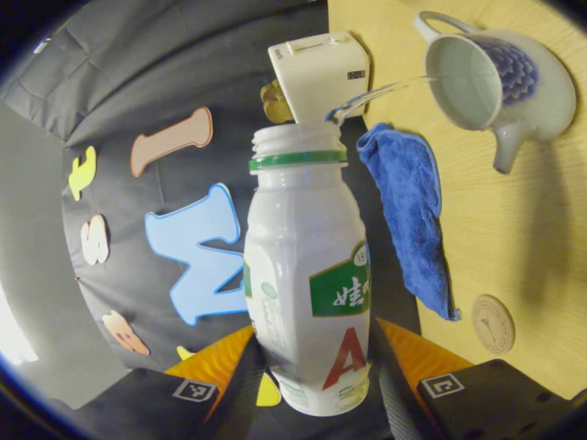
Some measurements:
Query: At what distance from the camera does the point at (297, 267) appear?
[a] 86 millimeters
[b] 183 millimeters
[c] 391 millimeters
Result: a
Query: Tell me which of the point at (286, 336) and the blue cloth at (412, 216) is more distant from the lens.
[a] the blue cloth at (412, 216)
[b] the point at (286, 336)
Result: a
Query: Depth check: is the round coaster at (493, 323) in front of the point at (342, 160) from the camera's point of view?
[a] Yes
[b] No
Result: b
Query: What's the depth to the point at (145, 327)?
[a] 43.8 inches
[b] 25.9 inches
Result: b
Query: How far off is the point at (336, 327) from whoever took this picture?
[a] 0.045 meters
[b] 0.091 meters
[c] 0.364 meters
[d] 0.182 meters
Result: b
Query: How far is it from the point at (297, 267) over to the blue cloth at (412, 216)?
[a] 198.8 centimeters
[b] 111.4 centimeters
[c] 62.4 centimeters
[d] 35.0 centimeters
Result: d
